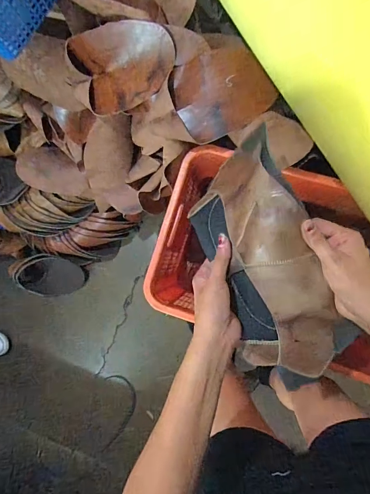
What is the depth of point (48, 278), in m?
1.22
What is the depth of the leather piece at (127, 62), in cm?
68.4
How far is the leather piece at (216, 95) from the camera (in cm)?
62.7
